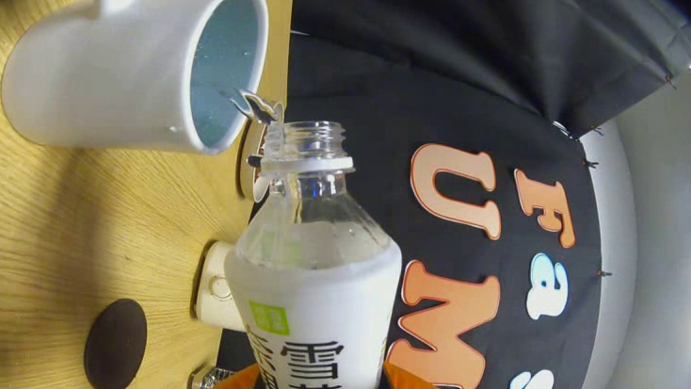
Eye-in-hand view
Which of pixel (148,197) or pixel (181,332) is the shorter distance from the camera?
pixel (148,197)
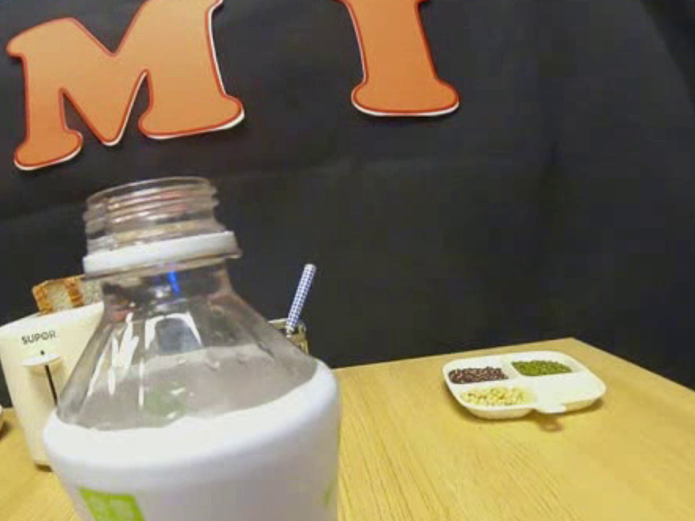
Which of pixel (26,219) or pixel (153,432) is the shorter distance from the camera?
pixel (153,432)
